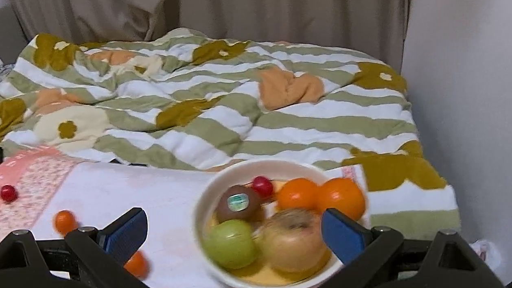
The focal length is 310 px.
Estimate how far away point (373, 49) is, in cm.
135.4
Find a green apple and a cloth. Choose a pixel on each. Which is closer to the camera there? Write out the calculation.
Green apple: pixel (228, 243), depth ≈ 30.6 cm
Cloth: pixel (281, 88), depth ≈ 94.0 cm
Compare the depths: 30.6 < 94.0
Answer: green apple
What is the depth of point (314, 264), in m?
0.291
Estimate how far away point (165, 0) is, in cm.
134.8
